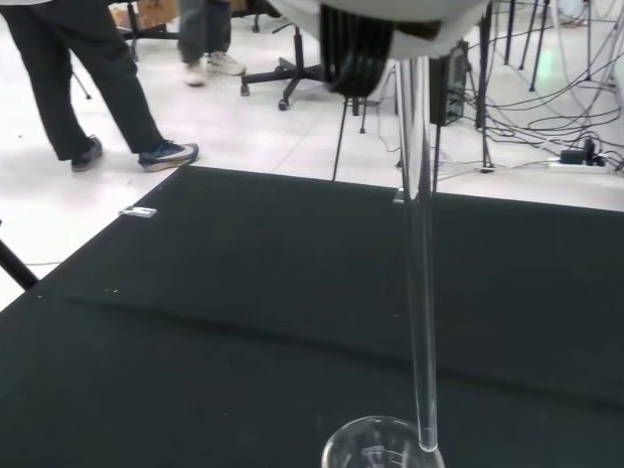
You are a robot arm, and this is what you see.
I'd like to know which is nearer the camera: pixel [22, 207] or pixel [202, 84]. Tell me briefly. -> Pixel [22, 207] is nearer.
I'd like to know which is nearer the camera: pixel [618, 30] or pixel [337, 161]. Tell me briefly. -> Pixel [337, 161] is nearer.
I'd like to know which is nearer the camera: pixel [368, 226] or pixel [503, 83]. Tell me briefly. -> Pixel [368, 226] is nearer.
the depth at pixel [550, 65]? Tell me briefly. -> About 3.60 meters.
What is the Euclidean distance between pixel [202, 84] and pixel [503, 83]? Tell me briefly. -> I'd say 1.71 meters.
